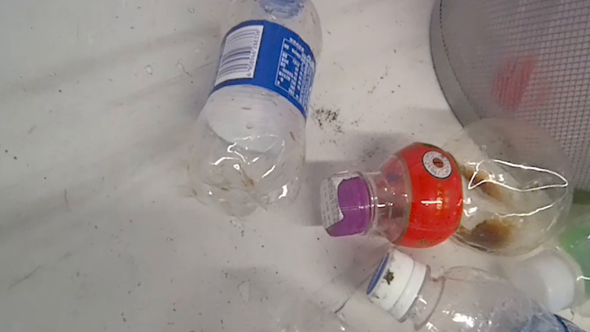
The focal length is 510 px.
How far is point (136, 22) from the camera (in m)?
0.322
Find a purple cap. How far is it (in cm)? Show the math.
Position in the image: (347, 209)
Edge pixels: (344, 174), (348, 235)
Apparent size = sqrt((348 - 344)**2 + (235 - 174)**2) = 61 px
Actual size ~ 3.1 cm
Depth = focal length * actual size / apparent size = 510 * 3.1 / 61 = 25.9 cm
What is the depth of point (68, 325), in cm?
25.4
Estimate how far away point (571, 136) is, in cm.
32.1
